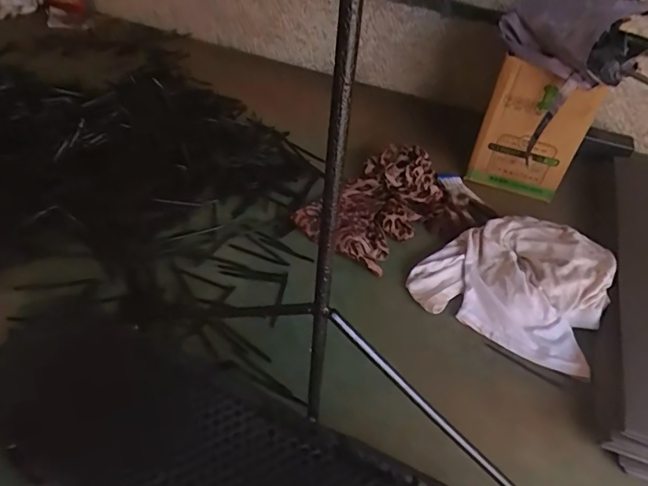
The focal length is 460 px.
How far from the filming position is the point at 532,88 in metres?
0.72

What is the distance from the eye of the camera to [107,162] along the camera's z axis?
837 mm

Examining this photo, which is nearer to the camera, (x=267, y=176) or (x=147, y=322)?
(x=147, y=322)

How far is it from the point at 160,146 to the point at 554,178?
0.75 metres

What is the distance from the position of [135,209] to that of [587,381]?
69.1cm

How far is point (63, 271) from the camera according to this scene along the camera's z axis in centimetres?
65.1

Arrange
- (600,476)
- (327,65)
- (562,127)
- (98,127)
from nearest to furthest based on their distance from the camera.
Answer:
(600,476)
(562,127)
(98,127)
(327,65)

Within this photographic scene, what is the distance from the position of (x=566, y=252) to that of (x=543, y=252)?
30 mm

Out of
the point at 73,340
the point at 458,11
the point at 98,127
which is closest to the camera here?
the point at 73,340

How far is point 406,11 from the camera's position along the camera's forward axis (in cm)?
97.7

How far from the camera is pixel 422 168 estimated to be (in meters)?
0.77

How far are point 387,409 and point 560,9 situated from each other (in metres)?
0.61

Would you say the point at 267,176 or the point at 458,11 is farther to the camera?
the point at 458,11

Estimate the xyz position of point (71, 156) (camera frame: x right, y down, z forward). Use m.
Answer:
(-0.437, -0.151, 0.789)

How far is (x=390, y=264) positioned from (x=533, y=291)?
0.21 metres

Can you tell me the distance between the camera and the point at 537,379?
1.876ft

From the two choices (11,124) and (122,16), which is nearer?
(11,124)

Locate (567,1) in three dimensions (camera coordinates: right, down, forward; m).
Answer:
(0.347, -0.344, 0.650)

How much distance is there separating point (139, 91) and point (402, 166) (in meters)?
0.54

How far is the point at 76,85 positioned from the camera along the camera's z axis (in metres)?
1.12

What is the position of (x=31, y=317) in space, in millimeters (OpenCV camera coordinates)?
(-376, 95, 585)

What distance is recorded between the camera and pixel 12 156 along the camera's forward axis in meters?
0.85

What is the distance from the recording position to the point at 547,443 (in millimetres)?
500
